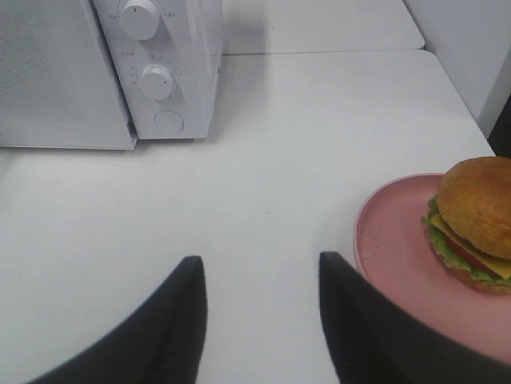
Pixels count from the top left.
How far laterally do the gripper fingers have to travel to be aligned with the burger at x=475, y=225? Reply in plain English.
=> To line the gripper up with the burger at x=475, y=225, it needs to move 18.7 cm to the right.
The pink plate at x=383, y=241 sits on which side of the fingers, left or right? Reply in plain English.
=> The side of the gripper that the pink plate at x=383, y=241 is on is the right.
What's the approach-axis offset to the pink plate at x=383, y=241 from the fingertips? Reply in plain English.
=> In the gripper's forward direction, the gap from the tips to the pink plate at x=383, y=241 measures 26.3 cm.
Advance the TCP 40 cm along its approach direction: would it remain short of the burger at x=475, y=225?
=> no
